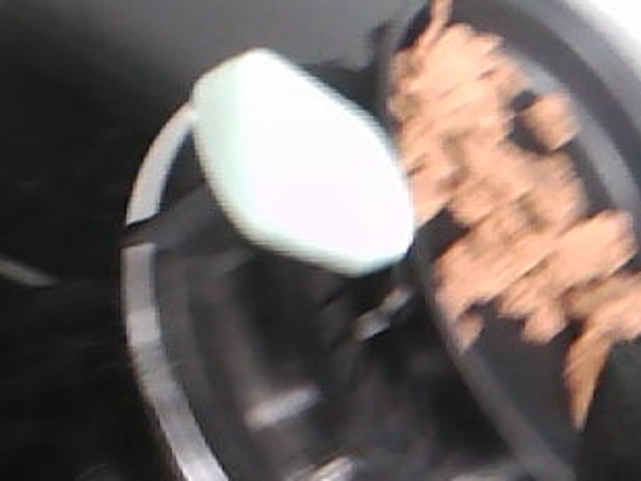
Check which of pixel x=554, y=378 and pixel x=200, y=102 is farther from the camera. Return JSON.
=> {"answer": "pixel x=554, y=378"}
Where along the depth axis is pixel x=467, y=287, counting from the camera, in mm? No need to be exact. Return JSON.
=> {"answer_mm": 274}
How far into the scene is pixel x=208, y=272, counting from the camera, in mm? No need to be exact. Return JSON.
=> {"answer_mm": 276}
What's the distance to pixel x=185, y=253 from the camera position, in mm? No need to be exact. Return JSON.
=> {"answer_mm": 268}
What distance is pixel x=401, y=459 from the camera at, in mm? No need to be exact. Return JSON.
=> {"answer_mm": 280}
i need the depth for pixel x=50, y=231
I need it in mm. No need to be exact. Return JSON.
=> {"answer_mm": 269}
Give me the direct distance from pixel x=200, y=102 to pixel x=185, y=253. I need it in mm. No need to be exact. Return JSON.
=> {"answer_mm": 109}
